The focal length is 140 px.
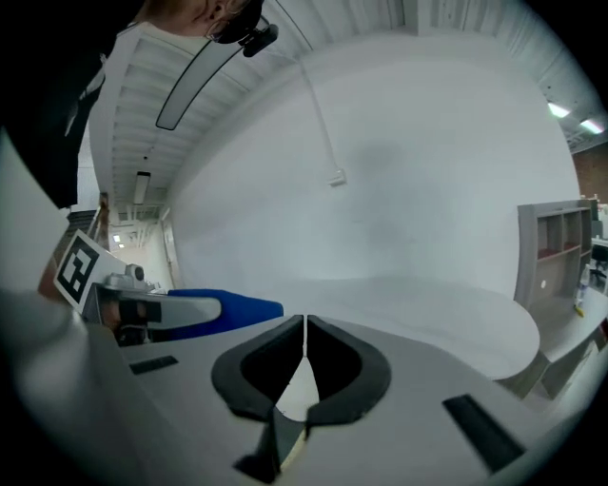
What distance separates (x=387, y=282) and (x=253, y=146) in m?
1.35

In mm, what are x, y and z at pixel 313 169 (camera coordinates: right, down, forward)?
(58, -446, 817)

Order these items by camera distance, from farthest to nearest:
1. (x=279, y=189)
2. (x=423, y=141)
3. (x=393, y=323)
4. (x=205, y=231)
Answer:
(x=205, y=231)
(x=279, y=189)
(x=393, y=323)
(x=423, y=141)

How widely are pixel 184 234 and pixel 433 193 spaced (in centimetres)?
277.3

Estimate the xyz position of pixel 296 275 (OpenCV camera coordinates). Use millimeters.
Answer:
(-52, 221, 965)

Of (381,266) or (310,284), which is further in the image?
(310,284)

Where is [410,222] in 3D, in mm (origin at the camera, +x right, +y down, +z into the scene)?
(534, -105, 621)

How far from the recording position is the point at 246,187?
1080mm

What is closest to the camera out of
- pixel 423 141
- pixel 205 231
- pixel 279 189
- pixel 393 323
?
pixel 423 141

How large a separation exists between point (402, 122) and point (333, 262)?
0.89 m

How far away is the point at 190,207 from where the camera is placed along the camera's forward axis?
5.282ft

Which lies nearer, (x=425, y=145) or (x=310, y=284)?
(x=425, y=145)

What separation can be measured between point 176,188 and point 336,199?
103.59 inches

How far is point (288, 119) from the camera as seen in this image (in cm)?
83.8

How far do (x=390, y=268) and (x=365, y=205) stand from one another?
1.181 ft

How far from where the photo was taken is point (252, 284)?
118.4 centimetres

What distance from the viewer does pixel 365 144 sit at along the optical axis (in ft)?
2.16

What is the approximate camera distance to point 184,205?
1.72 m

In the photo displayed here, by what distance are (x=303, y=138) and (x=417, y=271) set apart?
3.408 feet

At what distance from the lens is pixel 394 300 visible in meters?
0.69

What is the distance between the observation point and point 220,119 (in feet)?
3.92

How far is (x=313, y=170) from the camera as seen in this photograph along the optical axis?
0.82m

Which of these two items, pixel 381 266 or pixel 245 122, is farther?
pixel 245 122
